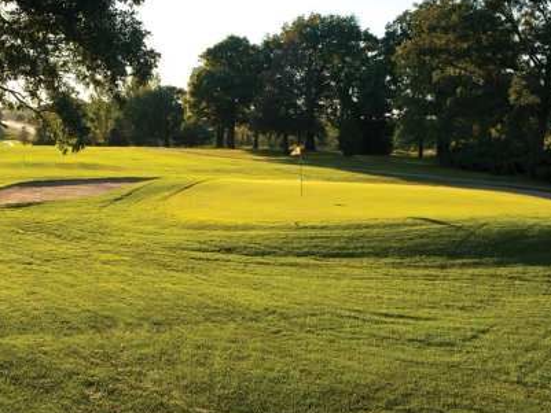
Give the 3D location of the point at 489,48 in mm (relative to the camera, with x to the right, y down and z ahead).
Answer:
(13921, -10259, 40009)

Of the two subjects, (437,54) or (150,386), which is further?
(437,54)

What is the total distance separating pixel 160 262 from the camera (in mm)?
11156

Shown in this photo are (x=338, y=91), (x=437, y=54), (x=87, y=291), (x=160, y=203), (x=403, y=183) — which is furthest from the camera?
(x=338, y=91)

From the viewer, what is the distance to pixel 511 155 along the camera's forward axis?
40503 mm

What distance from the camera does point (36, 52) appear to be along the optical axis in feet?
33.3

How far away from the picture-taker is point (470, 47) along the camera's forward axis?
4006 centimetres

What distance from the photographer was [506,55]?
40535 mm

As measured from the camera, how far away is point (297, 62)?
7033 centimetres

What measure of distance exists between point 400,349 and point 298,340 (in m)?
1.14

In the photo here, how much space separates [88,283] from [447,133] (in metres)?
40.2

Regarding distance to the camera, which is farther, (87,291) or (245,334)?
(87,291)

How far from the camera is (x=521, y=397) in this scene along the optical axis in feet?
19.0

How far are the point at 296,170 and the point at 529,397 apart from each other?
33.8m

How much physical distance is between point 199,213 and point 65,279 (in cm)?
591

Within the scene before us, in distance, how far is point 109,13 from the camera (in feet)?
31.7

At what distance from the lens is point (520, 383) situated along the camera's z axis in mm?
6102

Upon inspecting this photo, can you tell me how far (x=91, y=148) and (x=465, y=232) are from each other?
157 feet

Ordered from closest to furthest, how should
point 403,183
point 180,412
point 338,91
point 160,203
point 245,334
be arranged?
point 180,412 < point 245,334 < point 160,203 < point 403,183 < point 338,91

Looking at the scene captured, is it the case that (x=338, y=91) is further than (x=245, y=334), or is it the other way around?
(x=338, y=91)

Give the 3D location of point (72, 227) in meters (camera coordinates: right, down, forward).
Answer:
(-4.79, 0.48, 14.85)

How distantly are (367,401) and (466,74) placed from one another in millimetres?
41264

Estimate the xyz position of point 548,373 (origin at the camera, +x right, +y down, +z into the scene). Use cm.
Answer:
(275, 168, 633)
